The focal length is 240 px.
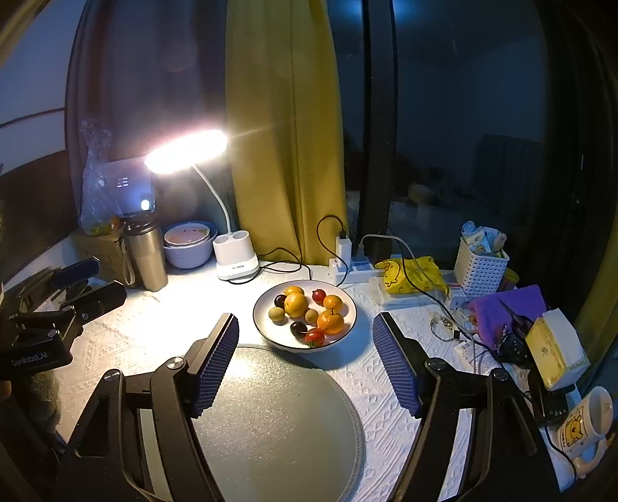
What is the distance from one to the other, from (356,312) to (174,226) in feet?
1.685

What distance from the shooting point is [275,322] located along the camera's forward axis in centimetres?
40.3

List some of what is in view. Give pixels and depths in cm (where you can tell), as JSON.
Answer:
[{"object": "white basket", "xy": [479, 270], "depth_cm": 38.6}, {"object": "tissue box", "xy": [556, 351]}, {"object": "lit desk lamp", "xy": [185, 149], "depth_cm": 33.6}, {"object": "power strip", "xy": [347, 267], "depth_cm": 51.0}, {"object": "round grey plate", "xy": [279, 417], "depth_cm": 24.6}, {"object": "white bowl", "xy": [279, 336]}]

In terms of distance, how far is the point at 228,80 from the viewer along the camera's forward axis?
37.1 cm

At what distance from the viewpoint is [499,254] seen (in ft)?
1.232

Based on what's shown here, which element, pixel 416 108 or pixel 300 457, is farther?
pixel 416 108

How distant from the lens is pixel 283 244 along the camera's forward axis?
0.585 m

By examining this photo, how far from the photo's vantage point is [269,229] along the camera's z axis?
0.562 m

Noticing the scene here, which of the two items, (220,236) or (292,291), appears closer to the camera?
(292,291)

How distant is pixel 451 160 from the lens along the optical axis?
19.55 inches

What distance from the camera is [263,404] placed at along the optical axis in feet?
0.861

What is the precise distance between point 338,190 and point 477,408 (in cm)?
44.6

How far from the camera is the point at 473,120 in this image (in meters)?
0.438

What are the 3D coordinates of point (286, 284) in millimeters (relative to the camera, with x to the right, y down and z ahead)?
(-39, 64, 468)

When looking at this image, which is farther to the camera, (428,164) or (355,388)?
(428,164)

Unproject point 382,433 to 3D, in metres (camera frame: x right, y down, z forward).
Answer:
(0.093, 0.223, 0.219)

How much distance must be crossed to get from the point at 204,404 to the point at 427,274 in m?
0.453

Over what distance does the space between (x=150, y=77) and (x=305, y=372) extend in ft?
2.450
